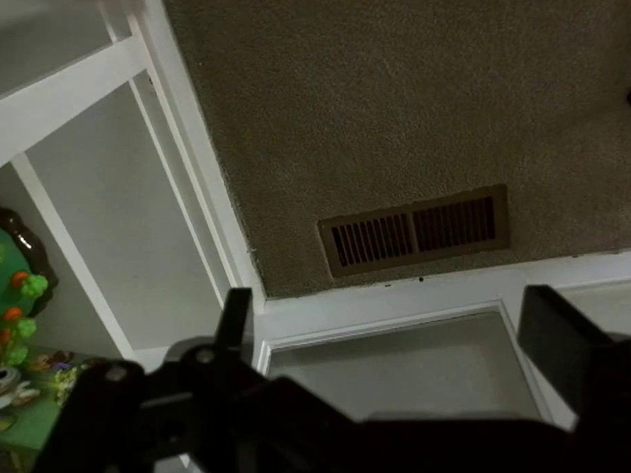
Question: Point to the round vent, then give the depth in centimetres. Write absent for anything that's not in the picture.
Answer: absent

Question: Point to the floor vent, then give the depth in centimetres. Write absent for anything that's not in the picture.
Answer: 414,229, 92.3cm

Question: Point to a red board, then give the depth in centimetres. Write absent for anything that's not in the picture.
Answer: absent

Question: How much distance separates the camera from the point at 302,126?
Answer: Roughly 83.1cm.

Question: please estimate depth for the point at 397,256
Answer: Around 95.5cm.

